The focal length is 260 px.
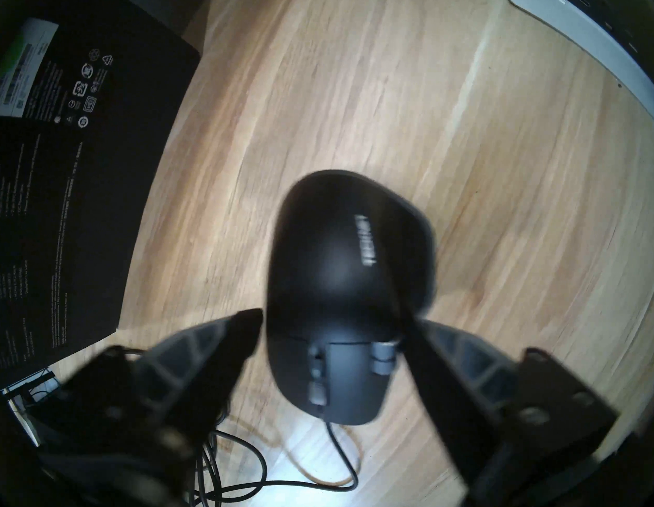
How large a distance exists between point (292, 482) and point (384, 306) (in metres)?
0.163

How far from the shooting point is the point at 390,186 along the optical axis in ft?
0.394

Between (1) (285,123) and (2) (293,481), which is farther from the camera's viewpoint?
(2) (293,481)

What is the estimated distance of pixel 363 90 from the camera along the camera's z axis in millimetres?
115

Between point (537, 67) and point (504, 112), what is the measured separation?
3.4 cm

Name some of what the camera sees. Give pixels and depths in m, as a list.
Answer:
- mouse (340, 267): 0.093 m

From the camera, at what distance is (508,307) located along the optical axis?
118 mm

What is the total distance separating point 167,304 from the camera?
159 millimetres

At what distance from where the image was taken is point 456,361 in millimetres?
76

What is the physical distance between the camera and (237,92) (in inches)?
4.99

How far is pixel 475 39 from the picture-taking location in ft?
0.326

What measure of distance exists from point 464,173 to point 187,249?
0.519 feet

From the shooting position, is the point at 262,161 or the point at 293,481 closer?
the point at 262,161

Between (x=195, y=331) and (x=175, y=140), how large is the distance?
11.9 cm

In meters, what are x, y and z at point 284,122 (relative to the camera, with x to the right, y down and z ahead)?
(-0.022, -0.068, 0.125)

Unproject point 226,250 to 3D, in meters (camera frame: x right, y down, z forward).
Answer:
(-0.058, -0.002, 0.143)

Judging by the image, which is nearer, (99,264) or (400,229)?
(400,229)

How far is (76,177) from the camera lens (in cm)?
9.7
